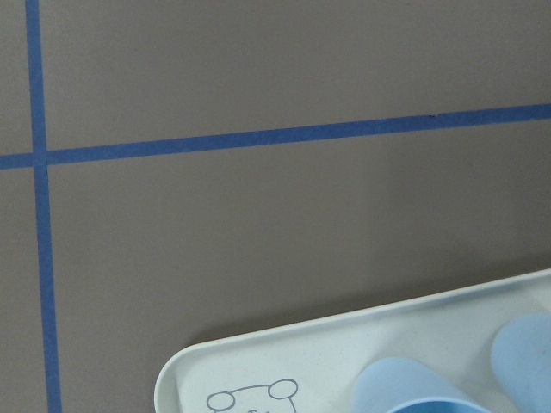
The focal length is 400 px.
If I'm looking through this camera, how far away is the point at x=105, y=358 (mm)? Roughly 266mm
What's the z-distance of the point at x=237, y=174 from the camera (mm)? Roughly 264mm
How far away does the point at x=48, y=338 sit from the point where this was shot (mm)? Roughly 269mm
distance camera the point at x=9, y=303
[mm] Roughly 272mm
